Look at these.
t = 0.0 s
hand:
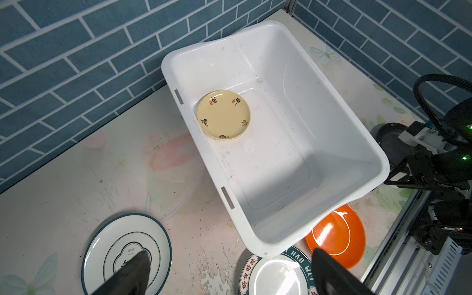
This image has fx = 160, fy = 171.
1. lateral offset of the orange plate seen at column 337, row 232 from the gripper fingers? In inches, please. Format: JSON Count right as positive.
{"right_in": 10.7}
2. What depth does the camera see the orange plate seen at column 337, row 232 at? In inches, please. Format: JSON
{"answer_in": 16.1}
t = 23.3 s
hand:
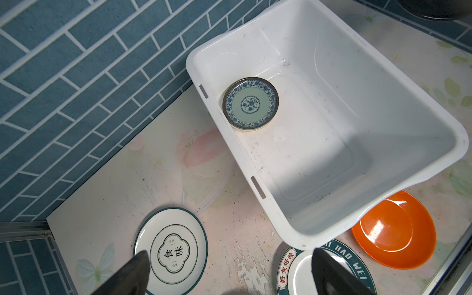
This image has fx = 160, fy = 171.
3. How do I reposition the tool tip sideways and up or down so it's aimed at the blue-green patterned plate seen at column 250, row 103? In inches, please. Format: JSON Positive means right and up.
{"right_in": 2.5, "up_in": 0.7}
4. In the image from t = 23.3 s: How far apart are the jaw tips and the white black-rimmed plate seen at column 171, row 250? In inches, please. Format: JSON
{"answer_in": 14.0}
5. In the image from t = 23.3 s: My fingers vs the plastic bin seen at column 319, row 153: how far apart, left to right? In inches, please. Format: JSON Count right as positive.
{"right_in": 8.9}
